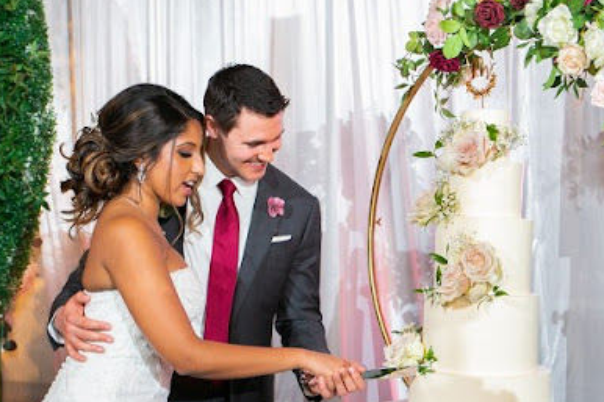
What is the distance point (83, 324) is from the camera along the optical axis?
2.50 m

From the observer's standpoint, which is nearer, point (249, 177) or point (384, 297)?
point (249, 177)

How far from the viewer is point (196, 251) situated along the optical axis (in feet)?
10.4

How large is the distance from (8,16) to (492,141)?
229cm

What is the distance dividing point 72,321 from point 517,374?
3.70 ft

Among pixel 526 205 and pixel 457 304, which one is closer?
pixel 457 304

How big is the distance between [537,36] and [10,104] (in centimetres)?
223

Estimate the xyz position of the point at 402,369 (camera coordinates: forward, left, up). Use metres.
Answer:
(2.72, -0.27, -0.45)

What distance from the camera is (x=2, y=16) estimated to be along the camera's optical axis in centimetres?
414

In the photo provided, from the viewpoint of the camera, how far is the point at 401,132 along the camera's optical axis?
13.0 ft

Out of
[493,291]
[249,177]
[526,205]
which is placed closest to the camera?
[493,291]

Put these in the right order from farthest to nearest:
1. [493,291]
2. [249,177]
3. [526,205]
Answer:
[526,205]
[249,177]
[493,291]

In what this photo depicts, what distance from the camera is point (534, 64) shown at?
3.72 meters

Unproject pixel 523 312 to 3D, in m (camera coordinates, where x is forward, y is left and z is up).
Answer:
(2.63, -0.57, -0.29)

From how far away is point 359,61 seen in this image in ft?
13.4

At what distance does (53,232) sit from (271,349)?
2.35 metres

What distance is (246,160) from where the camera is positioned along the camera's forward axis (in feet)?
10.2

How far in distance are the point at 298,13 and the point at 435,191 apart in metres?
1.69

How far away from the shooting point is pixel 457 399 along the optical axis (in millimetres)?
2615

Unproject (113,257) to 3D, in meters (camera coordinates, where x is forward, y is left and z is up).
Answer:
(2.42, 0.44, -0.13)

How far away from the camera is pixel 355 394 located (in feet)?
13.4

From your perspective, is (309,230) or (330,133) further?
(330,133)

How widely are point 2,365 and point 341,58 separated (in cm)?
215
